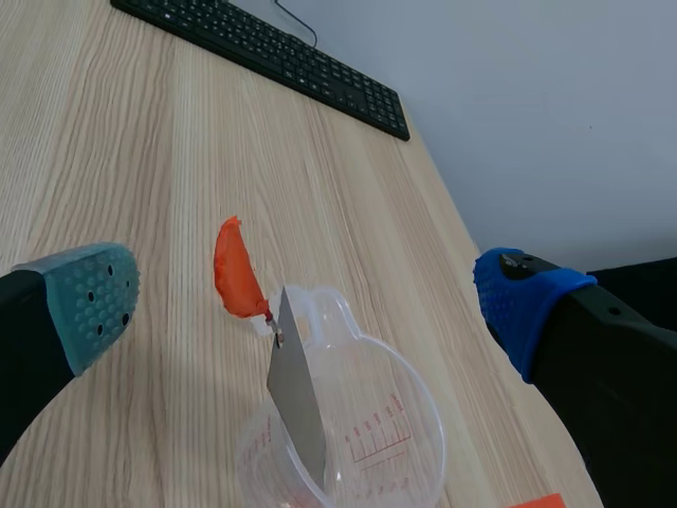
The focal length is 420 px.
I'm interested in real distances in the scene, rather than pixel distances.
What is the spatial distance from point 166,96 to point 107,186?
13.8cm

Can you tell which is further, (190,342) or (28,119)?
(28,119)

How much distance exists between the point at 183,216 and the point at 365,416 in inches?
7.77

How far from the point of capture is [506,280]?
101 millimetres

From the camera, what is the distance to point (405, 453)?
22.0 cm

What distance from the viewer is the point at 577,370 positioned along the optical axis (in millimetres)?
80

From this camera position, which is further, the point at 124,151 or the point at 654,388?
the point at 124,151

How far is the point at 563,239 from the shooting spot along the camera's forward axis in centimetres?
74.6

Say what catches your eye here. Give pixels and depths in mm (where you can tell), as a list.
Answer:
- wooden table [105,158]: 307 mm
- clear measuring cup [391,424]
- orange-red handle [238,273]
- keyboard [276,62]: 526 mm

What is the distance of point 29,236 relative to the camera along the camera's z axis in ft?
0.796

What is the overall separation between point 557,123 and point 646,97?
120 millimetres

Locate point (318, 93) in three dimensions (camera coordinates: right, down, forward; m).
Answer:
(-0.035, -0.210, 0.548)

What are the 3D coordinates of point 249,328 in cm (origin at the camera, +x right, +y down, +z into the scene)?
(-6.7, 5.4, 29.0)

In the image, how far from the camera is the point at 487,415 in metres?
0.375

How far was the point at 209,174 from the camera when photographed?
1.180 feet

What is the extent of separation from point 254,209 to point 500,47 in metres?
0.519

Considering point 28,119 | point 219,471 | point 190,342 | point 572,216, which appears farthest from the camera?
point 572,216

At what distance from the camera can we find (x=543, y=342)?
0.299 feet
